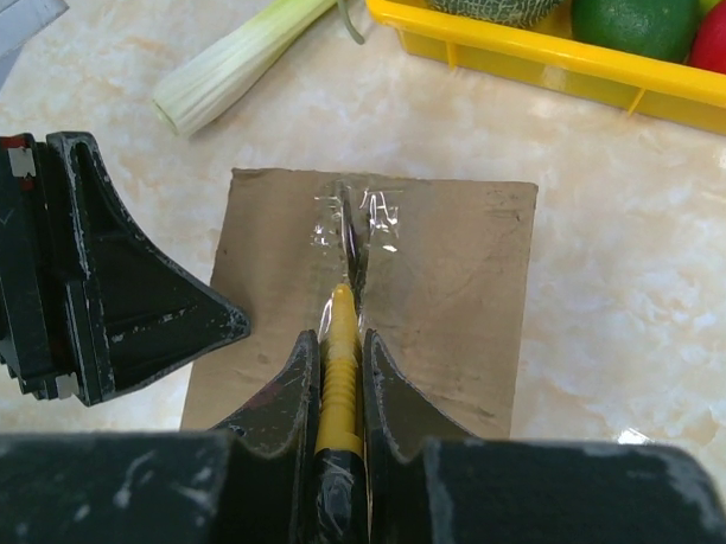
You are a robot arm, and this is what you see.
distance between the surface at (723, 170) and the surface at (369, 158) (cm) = 23
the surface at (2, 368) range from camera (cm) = 42
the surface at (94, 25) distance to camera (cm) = 46
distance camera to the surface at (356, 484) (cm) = 9
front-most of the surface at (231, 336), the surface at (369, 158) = surface at (231, 336)
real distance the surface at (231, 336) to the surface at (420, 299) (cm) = 10
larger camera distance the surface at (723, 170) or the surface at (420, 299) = surface at (723, 170)
